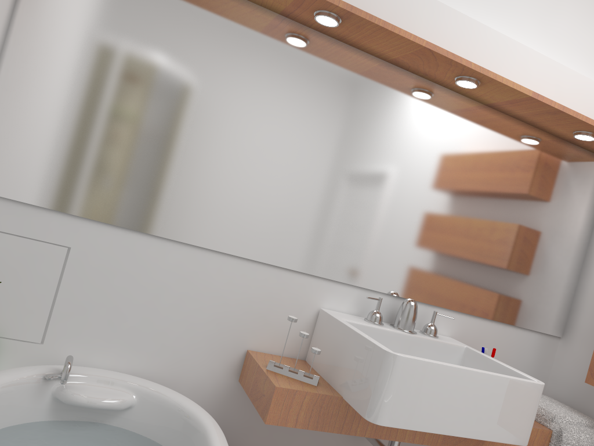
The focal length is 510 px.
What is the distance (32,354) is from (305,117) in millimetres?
1249

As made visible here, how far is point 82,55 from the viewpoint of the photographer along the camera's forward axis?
1653mm

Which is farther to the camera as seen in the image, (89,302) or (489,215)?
(489,215)

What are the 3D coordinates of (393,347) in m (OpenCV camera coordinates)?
(0.38, 0.49, 2.01)

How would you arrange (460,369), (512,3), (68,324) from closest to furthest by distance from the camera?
(460,369)
(68,324)
(512,3)

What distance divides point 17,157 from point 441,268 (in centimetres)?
166

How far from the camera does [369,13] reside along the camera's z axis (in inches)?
66.8

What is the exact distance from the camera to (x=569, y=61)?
235 centimetres

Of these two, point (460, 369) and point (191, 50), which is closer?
point (460, 369)

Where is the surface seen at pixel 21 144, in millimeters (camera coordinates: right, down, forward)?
(-867, -245, 1618)

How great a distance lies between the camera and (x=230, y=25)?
1.80 m

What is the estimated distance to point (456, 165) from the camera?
2180 millimetres

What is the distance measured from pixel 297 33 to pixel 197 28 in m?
0.37

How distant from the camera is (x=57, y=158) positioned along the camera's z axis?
1656 millimetres

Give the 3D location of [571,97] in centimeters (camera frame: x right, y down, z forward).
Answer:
(117, -53, 219)

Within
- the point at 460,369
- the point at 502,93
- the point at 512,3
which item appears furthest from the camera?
the point at 512,3

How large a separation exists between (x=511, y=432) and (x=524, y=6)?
5.71 feet

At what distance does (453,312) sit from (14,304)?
67.4 inches

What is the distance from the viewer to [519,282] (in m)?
2.36

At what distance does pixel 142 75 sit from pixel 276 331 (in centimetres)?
104

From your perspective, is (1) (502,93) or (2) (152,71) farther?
(1) (502,93)

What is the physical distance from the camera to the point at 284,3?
1756 millimetres

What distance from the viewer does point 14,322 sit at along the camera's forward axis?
167 cm
